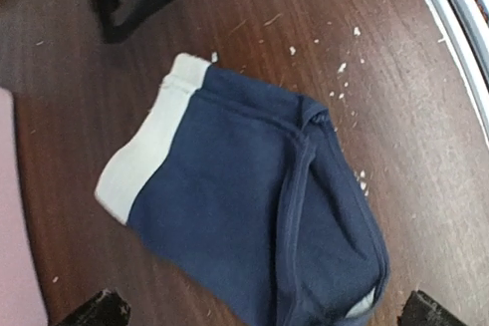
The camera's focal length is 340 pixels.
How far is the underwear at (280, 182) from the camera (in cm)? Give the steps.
Actual size ≈ 14.8 cm
Edge pixels: (195, 279), (332, 125)
Apparent size = √((332 − 195)² + (279 − 125)²) = 206 px
Distance = focal length × actual size / apparent size = 340 × 14.8 / 206 = 24.4 cm
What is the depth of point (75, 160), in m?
0.294
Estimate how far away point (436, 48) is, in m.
0.229
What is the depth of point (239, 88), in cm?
25.0
